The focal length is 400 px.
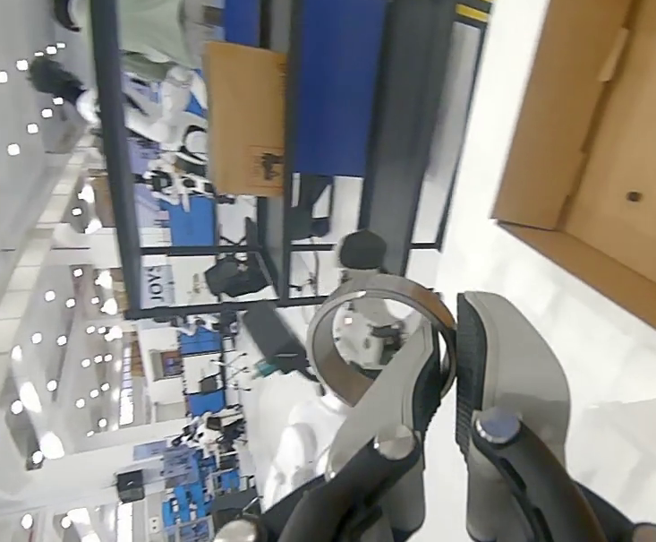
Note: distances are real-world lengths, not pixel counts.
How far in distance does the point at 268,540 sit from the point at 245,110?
98.2cm

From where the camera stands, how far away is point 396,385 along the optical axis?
0.323 ft

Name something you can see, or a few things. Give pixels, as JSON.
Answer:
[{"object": "plain metal ring", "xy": [380, 337]}]

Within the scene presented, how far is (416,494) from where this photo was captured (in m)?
0.079

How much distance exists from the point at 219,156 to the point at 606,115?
82.0 centimetres

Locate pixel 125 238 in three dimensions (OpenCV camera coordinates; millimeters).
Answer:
(-398, -58, 1050)

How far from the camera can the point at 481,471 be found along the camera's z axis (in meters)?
0.075

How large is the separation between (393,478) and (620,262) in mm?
328

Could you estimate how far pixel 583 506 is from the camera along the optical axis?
0.182 ft

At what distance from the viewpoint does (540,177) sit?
1.114 ft

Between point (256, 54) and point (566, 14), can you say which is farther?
point (256, 54)

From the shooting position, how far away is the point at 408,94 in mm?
1166

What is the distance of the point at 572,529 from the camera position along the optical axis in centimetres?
5.2

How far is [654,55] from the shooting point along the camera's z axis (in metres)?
0.259

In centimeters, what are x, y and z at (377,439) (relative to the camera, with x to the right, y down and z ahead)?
(1.0, 3.5, 8.1)

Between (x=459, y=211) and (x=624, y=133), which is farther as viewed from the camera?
(x=459, y=211)

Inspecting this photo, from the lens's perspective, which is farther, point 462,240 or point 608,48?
point 462,240

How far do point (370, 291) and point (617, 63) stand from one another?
326mm
